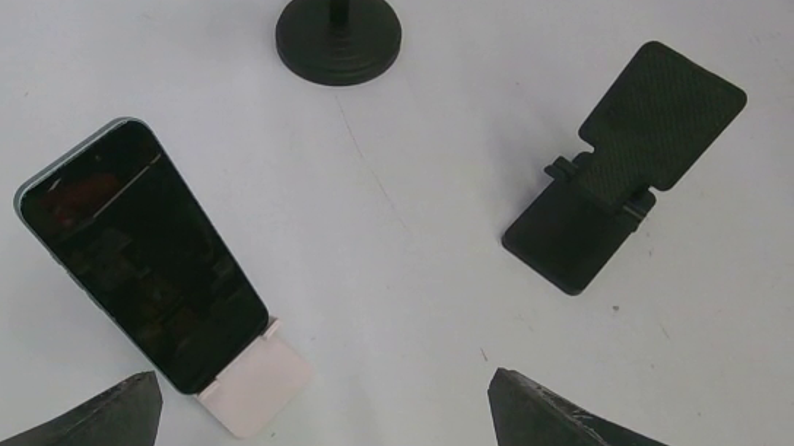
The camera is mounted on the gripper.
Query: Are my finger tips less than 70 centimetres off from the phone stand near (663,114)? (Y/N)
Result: Y.
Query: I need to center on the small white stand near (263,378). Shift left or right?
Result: Left.
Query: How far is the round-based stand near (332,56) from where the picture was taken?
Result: 48.8 centimetres.
